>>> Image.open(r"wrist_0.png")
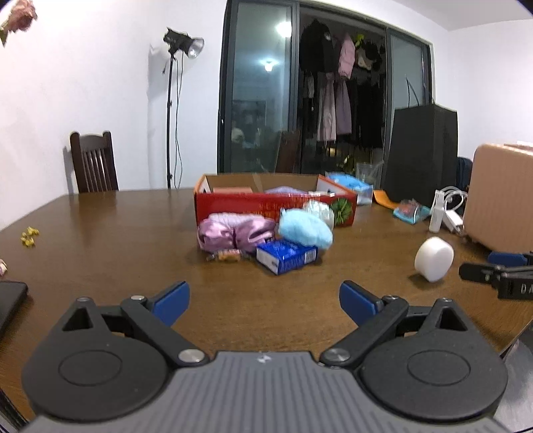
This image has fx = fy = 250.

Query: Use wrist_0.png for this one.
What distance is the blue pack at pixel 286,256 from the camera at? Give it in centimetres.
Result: 31.7
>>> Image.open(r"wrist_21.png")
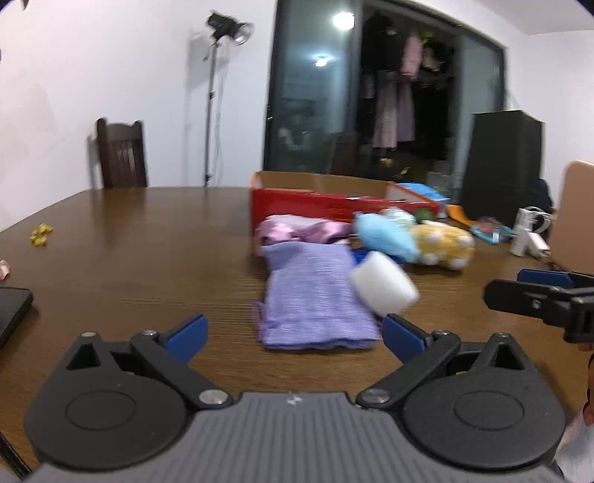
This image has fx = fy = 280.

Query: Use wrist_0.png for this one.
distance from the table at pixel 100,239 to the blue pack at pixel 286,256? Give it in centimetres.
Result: 33.7
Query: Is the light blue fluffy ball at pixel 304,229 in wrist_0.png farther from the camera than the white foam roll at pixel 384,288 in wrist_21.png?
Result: yep
